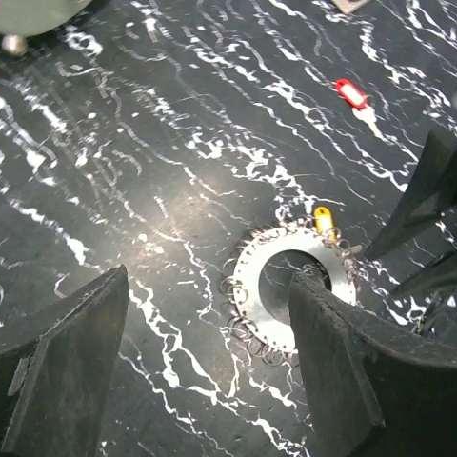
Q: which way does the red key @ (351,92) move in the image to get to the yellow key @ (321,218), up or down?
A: down
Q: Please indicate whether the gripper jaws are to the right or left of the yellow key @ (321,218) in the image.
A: left
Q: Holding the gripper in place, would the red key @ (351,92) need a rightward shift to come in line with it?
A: no
